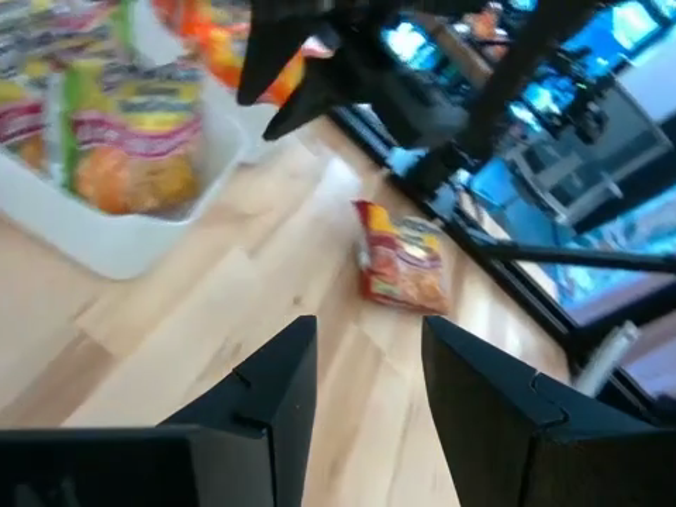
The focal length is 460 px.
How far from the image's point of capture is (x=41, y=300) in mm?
271

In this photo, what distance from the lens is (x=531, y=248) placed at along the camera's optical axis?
701 mm

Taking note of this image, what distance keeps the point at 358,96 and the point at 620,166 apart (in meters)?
2.885

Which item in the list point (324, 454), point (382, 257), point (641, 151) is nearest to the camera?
point (324, 454)

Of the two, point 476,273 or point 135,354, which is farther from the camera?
point 476,273

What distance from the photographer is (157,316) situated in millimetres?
316

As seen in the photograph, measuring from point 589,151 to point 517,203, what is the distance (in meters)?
0.551

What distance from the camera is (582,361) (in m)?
0.744

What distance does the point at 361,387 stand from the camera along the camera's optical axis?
1.332ft

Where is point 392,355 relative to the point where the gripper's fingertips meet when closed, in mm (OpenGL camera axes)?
(47, -83, -350)

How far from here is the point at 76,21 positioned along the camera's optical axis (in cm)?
28.4

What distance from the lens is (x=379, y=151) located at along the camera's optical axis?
67.3cm

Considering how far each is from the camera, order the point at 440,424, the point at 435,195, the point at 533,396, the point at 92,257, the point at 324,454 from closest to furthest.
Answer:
the point at 533,396 → the point at 440,424 → the point at 92,257 → the point at 324,454 → the point at 435,195

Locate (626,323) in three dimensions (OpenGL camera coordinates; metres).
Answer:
(0.439, -0.107, -0.698)

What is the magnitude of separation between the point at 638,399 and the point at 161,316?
810 millimetres

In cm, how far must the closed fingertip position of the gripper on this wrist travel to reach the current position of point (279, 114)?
19.7

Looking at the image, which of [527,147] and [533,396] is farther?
[527,147]

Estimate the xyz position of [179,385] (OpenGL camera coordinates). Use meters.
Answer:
(-0.105, -0.088, -0.299)

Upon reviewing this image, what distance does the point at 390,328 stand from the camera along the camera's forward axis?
48.4cm

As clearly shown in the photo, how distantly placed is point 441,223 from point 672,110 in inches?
151.62

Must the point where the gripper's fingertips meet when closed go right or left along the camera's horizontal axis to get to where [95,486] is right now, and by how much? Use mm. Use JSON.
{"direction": "left", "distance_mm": 27}

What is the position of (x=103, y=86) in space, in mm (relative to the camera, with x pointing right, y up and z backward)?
(-130, 92, -248)

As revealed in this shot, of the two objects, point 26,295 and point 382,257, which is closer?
point 26,295

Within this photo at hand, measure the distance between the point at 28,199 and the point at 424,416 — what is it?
0.371 metres

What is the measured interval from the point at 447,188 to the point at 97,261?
1.815 feet

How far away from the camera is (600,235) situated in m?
3.679

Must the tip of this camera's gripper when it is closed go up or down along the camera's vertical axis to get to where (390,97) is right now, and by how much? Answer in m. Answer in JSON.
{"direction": "up", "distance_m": 0.093}
